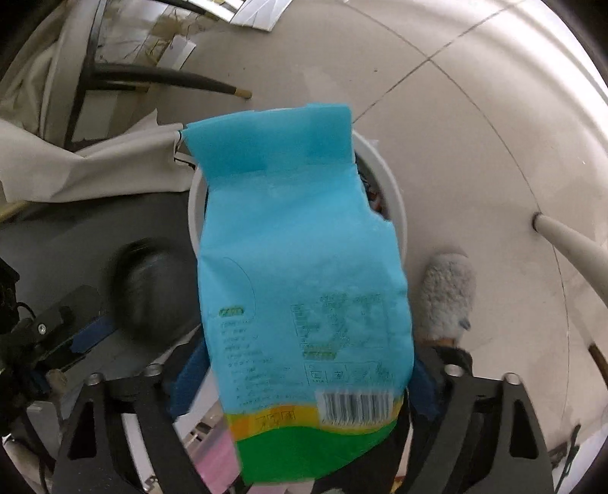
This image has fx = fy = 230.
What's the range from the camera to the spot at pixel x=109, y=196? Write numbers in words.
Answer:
Thirty-six centimetres
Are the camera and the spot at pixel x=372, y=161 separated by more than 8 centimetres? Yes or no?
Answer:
Yes
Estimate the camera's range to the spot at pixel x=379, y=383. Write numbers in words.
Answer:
Eight centimetres
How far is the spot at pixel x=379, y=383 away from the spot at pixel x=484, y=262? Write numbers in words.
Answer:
Forty-five centimetres
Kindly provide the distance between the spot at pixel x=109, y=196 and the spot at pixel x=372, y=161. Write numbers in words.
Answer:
Forty-nine centimetres
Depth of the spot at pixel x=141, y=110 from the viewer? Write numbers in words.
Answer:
Fifty-six centimetres
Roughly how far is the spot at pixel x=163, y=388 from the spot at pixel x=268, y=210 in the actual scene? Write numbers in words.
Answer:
Eight centimetres
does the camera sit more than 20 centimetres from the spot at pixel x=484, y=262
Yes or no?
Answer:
Yes
